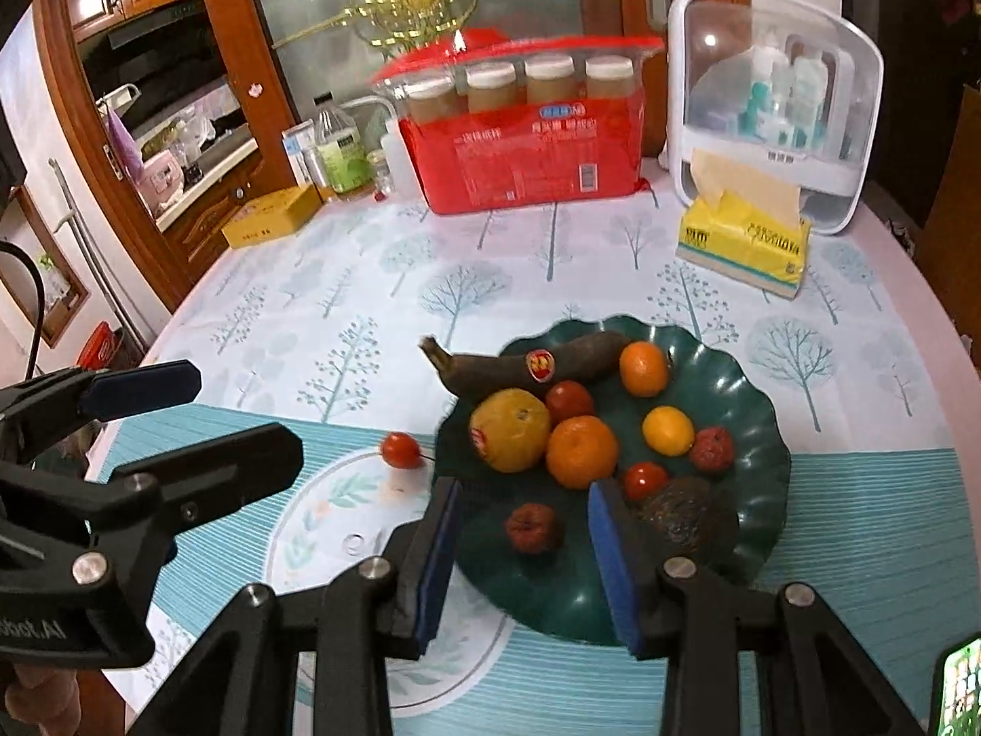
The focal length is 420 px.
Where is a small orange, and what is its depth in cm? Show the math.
Position in the image: (581, 451)
Edges: (547, 468), (613, 434)
Size in pixels = √((613 - 547)² + (468 - 434)²) = 74 px
Real size ≈ 4.5 cm
Depth = focal length · real size / size in pixels = 420 · 4.5 / 74 = 25.5 cm
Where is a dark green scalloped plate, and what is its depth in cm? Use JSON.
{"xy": [555, 595], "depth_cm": 22.1}
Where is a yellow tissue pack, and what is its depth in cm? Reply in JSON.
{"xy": [743, 227], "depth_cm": 34.2}
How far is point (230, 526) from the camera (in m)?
0.28
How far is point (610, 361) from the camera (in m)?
0.30
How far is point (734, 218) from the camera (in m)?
0.35
